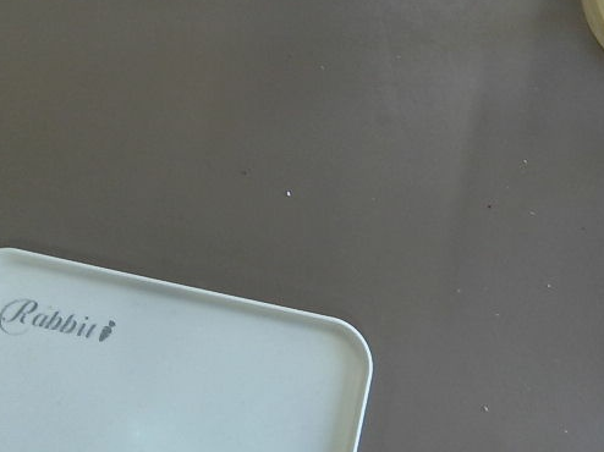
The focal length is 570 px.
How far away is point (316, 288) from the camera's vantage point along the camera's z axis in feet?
1.367

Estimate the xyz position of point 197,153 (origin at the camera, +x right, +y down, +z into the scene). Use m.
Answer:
(-0.080, -0.056, 0.432)

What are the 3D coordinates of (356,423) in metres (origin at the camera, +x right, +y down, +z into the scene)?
(0.038, 0.138, 0.398)

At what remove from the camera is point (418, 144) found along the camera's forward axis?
1.395 feet

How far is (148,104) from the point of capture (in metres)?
0.439

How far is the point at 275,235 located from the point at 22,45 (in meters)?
0.254

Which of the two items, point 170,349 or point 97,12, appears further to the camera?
point 97,12

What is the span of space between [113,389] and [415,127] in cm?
29.5

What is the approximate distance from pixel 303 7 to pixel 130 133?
0.168 m

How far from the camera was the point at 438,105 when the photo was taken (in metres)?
0.428

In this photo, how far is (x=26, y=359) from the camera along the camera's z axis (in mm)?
419

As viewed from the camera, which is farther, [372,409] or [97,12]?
[97,12]

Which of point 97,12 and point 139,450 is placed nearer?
point 139,450

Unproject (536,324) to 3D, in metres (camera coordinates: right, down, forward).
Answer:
(0.168, 0.071, 0.406)

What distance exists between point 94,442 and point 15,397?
2.68 inches

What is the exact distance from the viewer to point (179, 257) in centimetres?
42.4

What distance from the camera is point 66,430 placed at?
41.2 cm

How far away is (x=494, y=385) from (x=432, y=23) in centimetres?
27.5

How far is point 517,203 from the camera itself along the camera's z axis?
41.7 centimetres

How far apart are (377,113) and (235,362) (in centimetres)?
21.4

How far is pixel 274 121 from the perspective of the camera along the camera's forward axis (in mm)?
433
